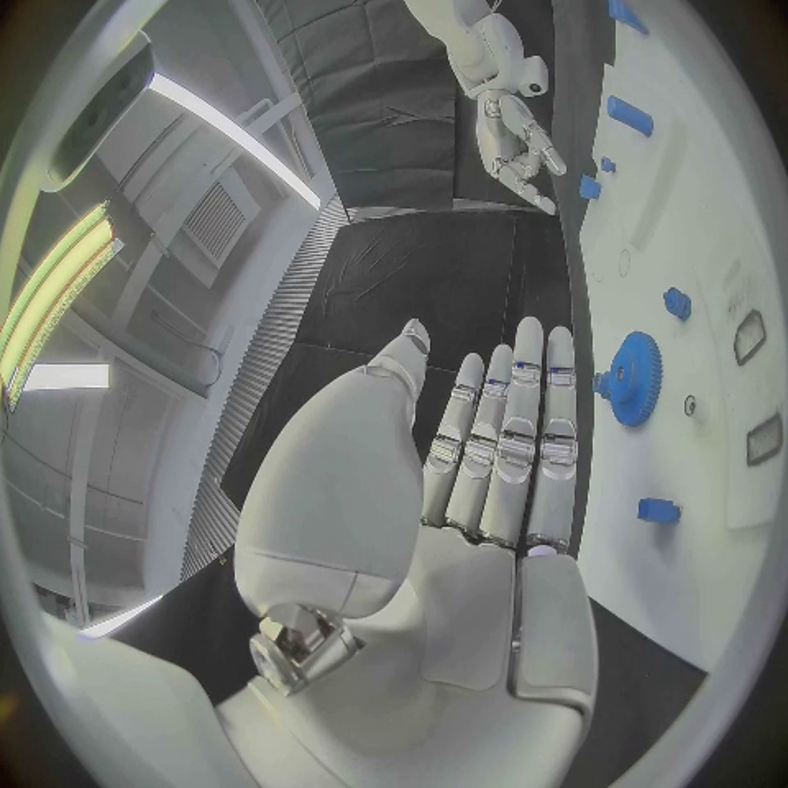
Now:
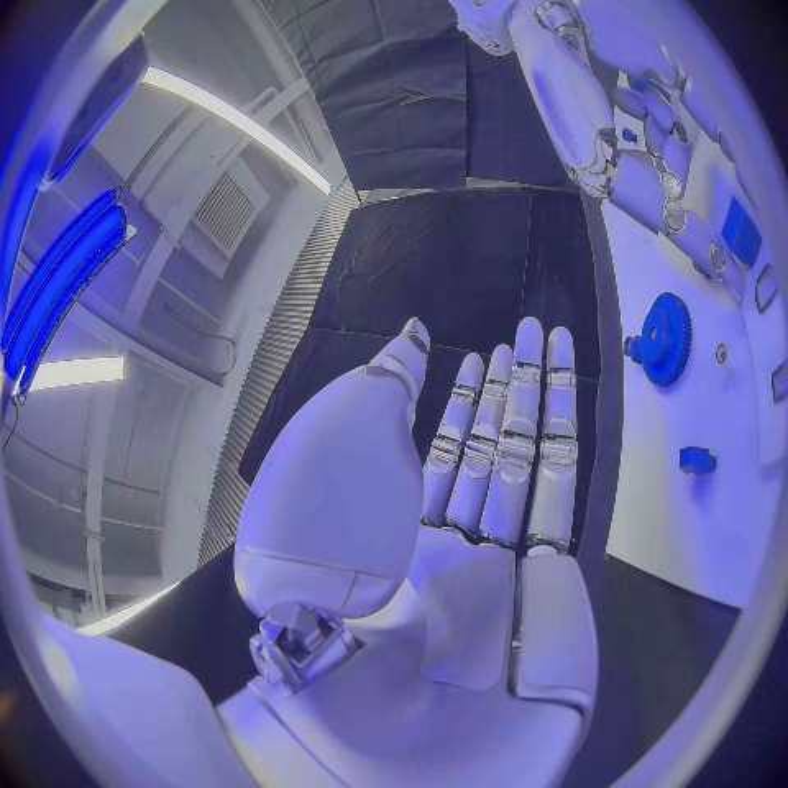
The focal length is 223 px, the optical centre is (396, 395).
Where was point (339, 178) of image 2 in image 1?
[328, 194]
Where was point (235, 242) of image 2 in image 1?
[224, 252]
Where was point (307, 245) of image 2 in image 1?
[296, 259]
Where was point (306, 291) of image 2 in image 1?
[293, 305]
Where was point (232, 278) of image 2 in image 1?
[220, 288]
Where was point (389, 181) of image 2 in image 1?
[378, 199]
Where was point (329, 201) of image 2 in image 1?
[318, 216]
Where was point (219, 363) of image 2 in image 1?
[204, 374]
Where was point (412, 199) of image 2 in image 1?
[400, 219]
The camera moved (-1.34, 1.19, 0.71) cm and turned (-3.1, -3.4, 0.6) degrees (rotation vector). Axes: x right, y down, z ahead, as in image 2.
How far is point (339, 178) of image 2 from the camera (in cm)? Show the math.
Match in image 1: (328, 194)
Lens distortion: too large to triangulate
Depth by eye ≈ 176.8 cm
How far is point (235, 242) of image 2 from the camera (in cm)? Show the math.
Match in image 1: (224, 252)
Lens distortion: too large to triangulate
Depth by eye ≈ 147.0 cm
